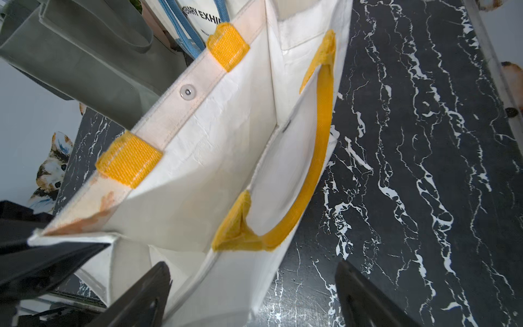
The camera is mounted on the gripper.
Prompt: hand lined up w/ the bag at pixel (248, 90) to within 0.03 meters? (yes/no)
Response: No

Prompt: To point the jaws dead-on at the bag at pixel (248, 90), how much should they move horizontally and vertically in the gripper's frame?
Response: Left: 9 millimeters; up: 66 millimeters

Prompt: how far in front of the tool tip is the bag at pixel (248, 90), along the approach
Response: ~166 millimeters

